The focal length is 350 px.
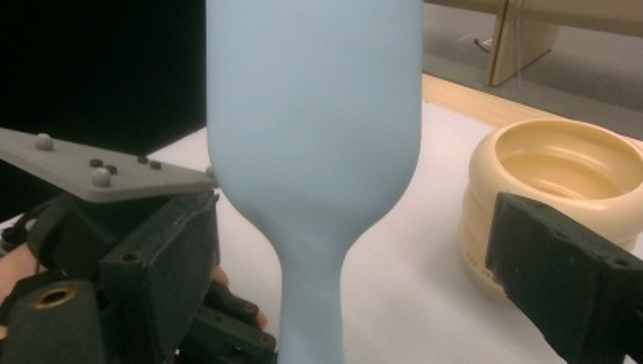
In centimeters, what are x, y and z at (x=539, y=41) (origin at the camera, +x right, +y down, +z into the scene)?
(110.7, -71.8, 177.6)

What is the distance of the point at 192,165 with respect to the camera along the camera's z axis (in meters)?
0.424

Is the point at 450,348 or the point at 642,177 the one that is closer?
the point at 642,177

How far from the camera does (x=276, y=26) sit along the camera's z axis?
0.319ft

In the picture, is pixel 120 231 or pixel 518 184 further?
pixel 518 184

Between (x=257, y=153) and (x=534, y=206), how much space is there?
76 mm

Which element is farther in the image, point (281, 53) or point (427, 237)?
point (427, 237)

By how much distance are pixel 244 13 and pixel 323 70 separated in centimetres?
2.8

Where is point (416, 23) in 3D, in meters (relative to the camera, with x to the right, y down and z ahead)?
(0.028, -0.047, 0.104)

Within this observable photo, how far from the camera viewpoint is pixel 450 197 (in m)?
0.333

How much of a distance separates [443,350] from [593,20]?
1.611 m

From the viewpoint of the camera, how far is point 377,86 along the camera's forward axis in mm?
101

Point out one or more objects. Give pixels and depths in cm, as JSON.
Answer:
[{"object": "cream cup", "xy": [560, 176], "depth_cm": 26.0}]

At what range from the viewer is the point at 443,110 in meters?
0.443

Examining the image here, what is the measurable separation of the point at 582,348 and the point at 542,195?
5.56 inches

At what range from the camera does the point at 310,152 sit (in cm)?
10.2

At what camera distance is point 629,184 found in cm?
21.4

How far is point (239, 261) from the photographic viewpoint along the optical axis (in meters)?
0.309
